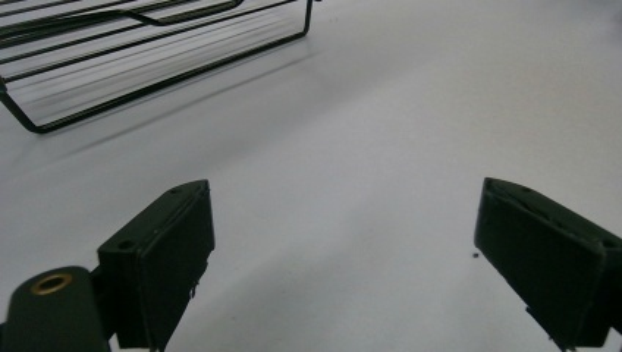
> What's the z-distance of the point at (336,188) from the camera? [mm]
165 mm
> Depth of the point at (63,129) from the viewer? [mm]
178 mm
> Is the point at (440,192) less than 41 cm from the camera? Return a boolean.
true
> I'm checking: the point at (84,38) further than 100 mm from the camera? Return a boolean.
true
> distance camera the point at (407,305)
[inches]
5.1 in
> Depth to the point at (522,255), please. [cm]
7.7 cm
